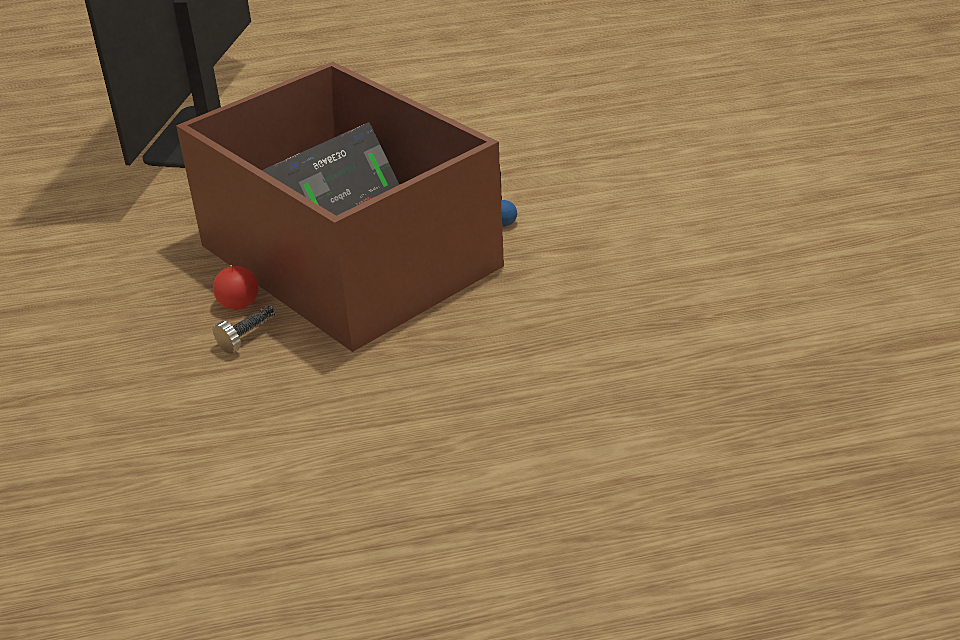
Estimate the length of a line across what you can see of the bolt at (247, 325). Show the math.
Actual size ≈ 9.7 cm
Opposite edges: (217, 341), (275, 312)
Size in the image = √((275 − 217)² + (341 − 312)²) = 65 px
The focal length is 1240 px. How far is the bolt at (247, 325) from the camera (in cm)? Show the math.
Distance = focal length × actual size ÷ size in the image = 1240 × 9.7 ÷ 65 = 185.0 cm
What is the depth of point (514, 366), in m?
1.742
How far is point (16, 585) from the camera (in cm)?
146.0
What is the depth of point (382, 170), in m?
1.974
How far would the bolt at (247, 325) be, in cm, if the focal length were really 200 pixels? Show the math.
Distance = focal length × actual size ÷ size in the image = 200 × 9.7 ÷ 65 = 29.8 cm
